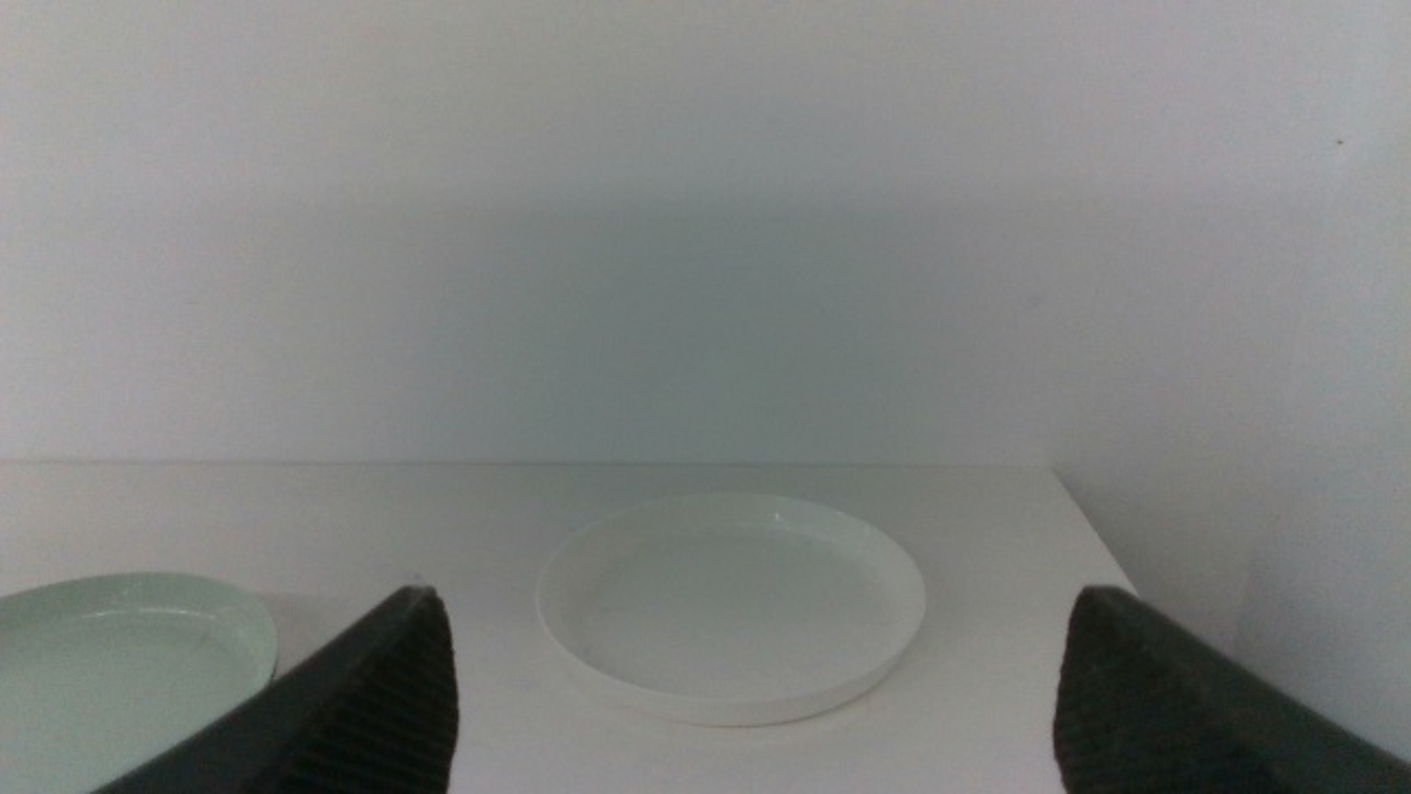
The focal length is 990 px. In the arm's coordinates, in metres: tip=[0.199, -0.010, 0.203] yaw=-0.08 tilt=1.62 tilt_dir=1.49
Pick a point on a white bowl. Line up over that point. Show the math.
White bowl: pixel (733, 605)
Spot straight below the gripper: below the picture
Gap right in the picture ≈ 0.005 m
Gap up in the picture ≈ 0.342 m
Picture right, in the arm's axes = (cos(yaw), sin(yaw)) = (cos(-0.08), sin(-0.08)) = (0.997, -0.080)
Picture up, in the arm's axes = (-sin(yaw), cos(yaw)) = (0.080, 0.997)
Move = gap right * picture right + gap up * picture up = 0.005 * (0.997, -0.080) + 0.342 * (0.080, 0.997) = (0.032, 0.341) m
Goal = tip + move = (0.199, -0.010) + (0.032, 0.341) = (0.231, 0.331) m
Length of the move = sqrt(0.032^2 + 0.341^2) = 0.342 m
Lined up before the move (within 0.02 m)? 0.342 >= 0.02, so no
